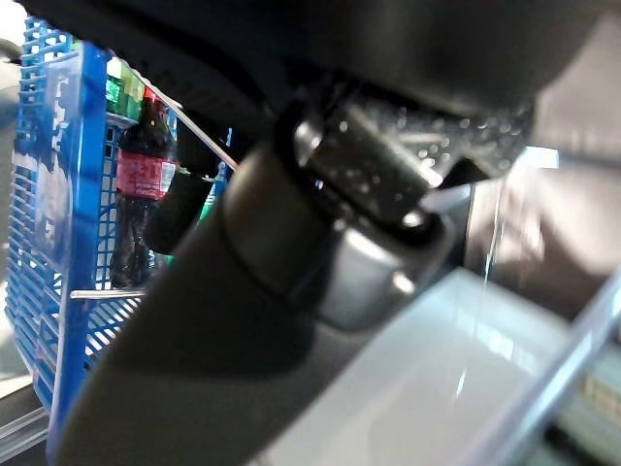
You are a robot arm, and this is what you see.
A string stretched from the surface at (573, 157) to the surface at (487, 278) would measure 43.0 cm.
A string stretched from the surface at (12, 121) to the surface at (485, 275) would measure 119.6 cm.
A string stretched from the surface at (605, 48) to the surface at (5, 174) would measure 121.1 cm.
